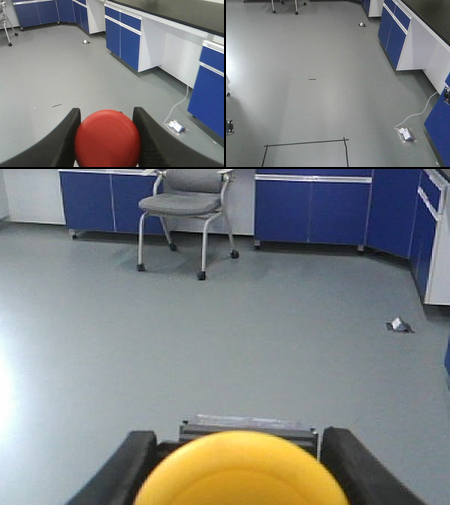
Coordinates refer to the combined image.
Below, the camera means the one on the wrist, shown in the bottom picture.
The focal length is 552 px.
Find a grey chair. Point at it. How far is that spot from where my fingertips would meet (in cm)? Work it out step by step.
Where the fingertips would meet: at (238, 471), depth ~ 12.0 cm
Grey chair: at (189, 189), depth ~ 375.0 cm
Forward = object depth - fingertip depth = 375.0 - 12.0 = 363.0 cm
Right of the fingertips ~ -33.1 cm
Down from the fingertips ~ -101.1 cm
Total distance = sqrt(forward**2 + right**2 + down**2) = sqrt(363.0**2 + (-33.1)**2 + (-101.1)**2) = 378.3 cm
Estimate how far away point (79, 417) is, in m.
2.02
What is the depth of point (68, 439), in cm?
190.3
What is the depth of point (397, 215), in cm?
359.5
